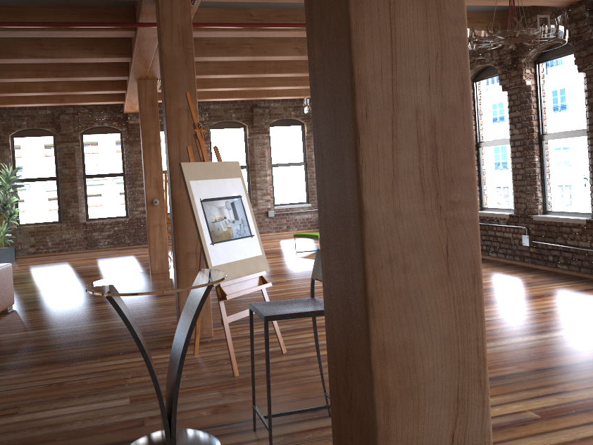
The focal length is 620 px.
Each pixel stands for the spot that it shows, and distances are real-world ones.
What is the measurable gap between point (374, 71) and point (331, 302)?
583 millimetres

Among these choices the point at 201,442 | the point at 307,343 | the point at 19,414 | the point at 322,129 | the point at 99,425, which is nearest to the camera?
the point at 322,129

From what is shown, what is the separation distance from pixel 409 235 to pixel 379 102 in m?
0.30

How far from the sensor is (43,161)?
13969mm

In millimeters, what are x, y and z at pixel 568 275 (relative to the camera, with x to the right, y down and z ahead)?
(3279, 633, 7604)

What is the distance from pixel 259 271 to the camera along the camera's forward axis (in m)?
5.03

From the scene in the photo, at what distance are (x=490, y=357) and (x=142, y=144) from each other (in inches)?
265

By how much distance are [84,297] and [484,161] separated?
20.0 ft

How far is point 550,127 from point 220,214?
5145 mm

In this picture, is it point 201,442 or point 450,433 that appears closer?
point 450,433

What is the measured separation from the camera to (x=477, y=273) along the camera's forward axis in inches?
56.2

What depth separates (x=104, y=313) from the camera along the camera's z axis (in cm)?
711

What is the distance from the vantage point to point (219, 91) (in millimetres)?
12925

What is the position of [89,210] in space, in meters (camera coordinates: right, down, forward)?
(-4.76, -0.28, 14.29)

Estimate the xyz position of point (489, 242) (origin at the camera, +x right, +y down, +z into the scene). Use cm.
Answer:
(285, 30, 926)

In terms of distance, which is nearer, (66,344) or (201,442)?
(201,442)

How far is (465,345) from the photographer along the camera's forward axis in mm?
1429

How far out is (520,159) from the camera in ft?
27.5

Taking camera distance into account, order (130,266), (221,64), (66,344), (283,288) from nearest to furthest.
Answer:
(66,344)
(283,288)
(221,64)
(130,266)

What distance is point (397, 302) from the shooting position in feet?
4.51

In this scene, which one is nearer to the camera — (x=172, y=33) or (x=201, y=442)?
(x=201, y=442)

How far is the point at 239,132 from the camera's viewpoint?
49.9 ft

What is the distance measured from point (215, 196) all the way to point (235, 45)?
4.37 metres
